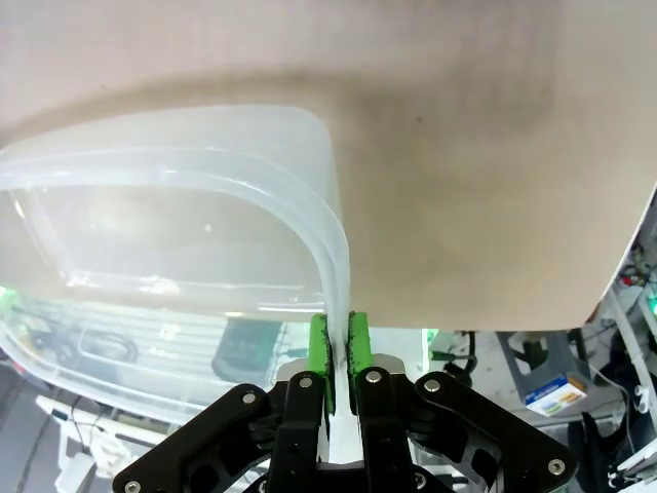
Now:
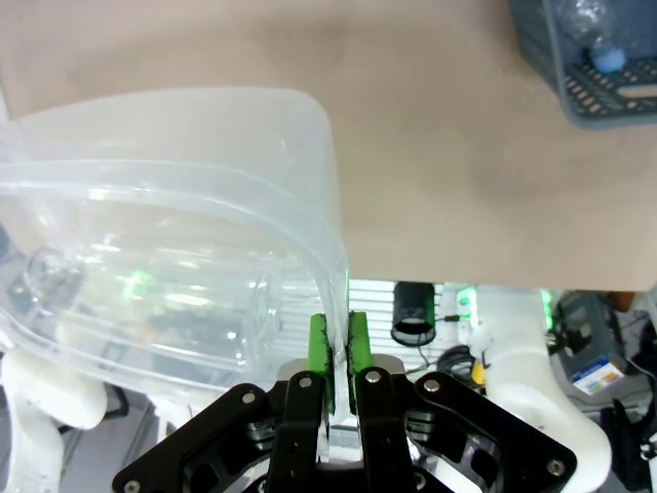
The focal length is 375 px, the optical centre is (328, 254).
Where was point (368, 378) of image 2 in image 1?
on the gripper
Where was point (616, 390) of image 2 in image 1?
[583, 405]
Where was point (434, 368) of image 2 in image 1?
hidden
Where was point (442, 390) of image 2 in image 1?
on the gripper
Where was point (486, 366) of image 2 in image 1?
hidden
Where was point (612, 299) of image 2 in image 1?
hidden
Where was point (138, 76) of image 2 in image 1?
out of view
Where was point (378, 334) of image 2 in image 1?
hidden
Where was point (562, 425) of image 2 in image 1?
out of view
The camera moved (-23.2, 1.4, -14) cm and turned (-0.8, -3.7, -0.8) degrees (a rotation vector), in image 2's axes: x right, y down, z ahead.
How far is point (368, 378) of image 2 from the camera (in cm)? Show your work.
In image 1: it moves with the camera, so can't triangulate
Depth by eye ≈ 10.7 cm
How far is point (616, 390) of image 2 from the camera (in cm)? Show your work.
In image 1: (583, 405)
Lens distortion: too large to triangulate
Depth by eye ≈ 193.3 cm
